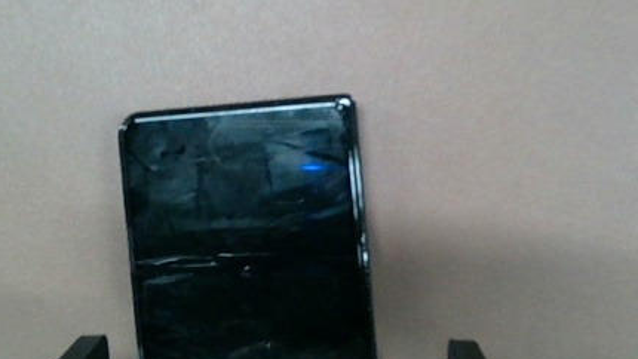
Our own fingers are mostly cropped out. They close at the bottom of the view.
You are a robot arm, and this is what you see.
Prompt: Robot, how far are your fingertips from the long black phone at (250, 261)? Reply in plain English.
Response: The distance from the fingertips to the long black phone at (250, 261) is 2.8 centimetres.

